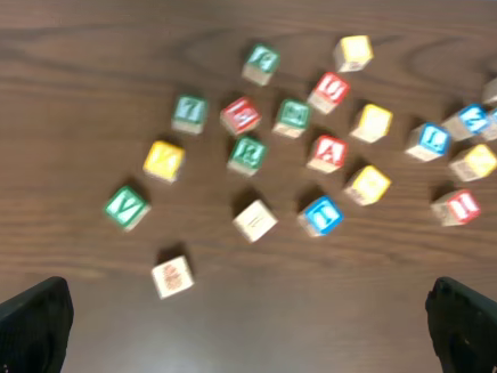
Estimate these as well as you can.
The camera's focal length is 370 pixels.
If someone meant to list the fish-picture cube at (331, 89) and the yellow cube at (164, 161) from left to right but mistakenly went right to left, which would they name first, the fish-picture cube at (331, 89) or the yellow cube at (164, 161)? The fish-picture cube
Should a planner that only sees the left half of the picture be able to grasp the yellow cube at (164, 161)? Yes
